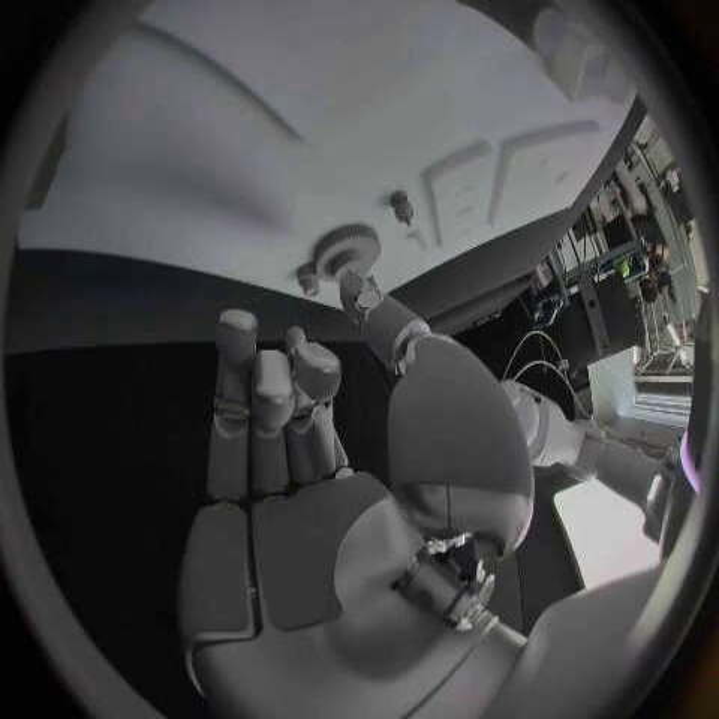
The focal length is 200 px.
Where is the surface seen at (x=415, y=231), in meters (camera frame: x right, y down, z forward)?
(0.061, -0.099, 0.178)

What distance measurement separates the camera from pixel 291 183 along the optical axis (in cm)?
9.6

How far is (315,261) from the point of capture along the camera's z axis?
17.2 cm

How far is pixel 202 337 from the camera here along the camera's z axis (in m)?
0.232

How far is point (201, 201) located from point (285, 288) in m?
0.124

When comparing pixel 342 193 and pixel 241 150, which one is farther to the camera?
pixel 342 193

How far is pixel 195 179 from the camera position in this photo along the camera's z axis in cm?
6.6

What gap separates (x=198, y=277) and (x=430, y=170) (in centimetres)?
19.3

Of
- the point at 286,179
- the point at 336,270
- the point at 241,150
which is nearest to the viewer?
the point at 241,150

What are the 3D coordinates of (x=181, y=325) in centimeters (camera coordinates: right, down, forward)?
(-19.8, -3.0, 18.2)

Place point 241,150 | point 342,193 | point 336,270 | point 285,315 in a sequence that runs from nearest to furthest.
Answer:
point 241,150
point 342,193
point 336,270
point 285,315

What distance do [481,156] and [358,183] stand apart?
0.089 m

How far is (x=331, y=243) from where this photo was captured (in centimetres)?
14.8

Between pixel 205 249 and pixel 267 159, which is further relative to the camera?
pixel 205 249

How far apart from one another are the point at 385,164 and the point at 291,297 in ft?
0.555

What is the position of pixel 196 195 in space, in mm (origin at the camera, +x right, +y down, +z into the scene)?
(-83, -69, 74)

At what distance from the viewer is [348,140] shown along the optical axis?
8.2 cm

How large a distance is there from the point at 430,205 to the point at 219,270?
181mm

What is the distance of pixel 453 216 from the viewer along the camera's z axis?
158 mm

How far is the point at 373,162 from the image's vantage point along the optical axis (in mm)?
99

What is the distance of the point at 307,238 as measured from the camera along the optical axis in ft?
0.480

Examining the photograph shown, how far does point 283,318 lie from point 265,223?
0.176 metres

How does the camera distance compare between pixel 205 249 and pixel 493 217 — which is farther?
pixel 493 217
